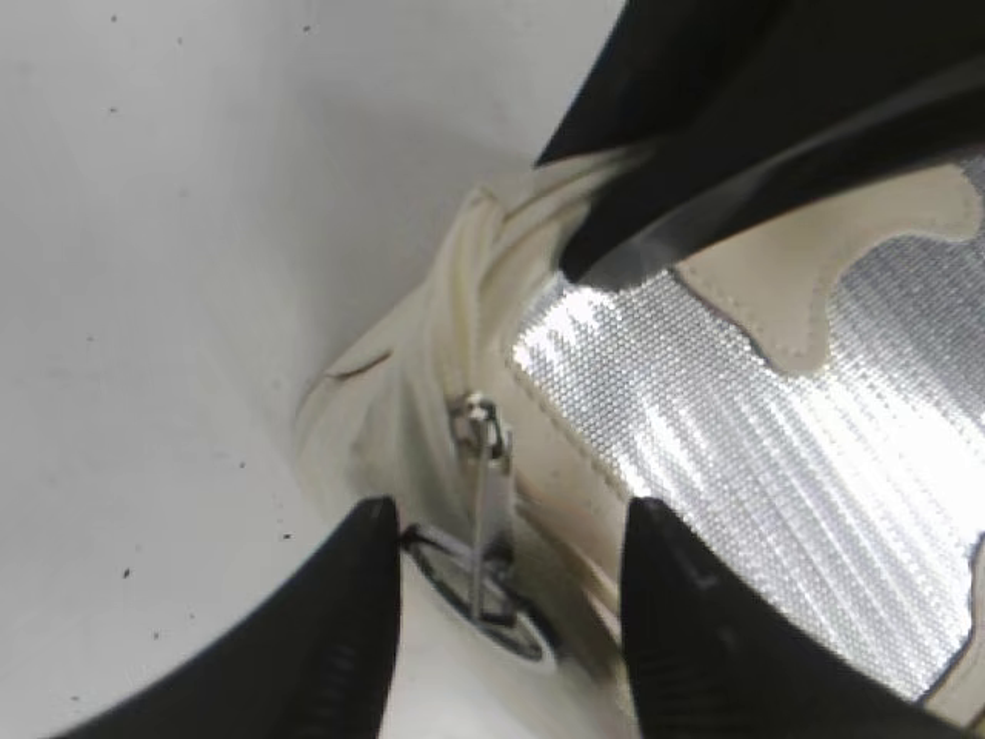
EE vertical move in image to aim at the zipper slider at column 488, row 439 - Up
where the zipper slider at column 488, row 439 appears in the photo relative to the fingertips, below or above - Above
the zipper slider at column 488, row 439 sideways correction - Left 0.3 cm
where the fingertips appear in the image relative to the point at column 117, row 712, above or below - Above
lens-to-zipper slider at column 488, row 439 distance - 11.5 cm
